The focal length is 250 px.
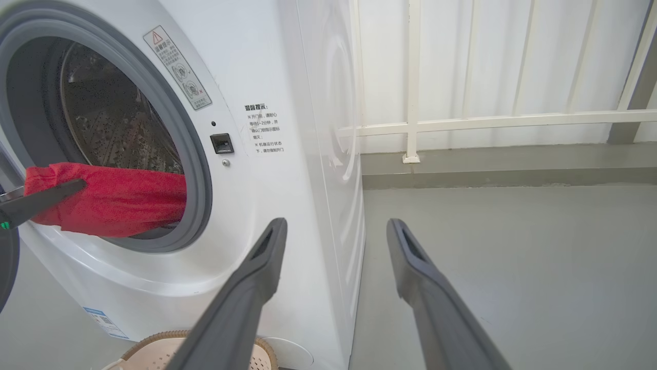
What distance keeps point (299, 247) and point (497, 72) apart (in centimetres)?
108.3

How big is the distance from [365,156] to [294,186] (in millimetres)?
996

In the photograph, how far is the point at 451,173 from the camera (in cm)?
100.5

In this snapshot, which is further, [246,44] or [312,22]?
[312,22]

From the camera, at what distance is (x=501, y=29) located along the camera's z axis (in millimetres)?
880

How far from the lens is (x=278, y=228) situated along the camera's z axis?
0.319 feet

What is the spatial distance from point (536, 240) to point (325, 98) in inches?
30.55

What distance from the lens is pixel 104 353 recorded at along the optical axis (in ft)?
1.901

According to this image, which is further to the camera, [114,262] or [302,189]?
[114,262]

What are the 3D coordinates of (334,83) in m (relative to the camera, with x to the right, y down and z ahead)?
(0.008, -0.176, 0.366)

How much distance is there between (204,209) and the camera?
323mm

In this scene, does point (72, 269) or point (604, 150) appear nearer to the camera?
point (72, 269)

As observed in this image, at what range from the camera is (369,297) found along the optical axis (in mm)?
636

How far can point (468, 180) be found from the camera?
3.298 feet

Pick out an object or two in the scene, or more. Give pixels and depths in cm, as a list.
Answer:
- white railing [487, 121]: 100.5 cm

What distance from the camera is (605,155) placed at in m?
0.975

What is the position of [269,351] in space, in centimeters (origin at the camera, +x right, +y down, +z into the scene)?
(-9.4, 22.9, 39.9)

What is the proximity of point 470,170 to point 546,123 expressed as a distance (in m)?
0.356
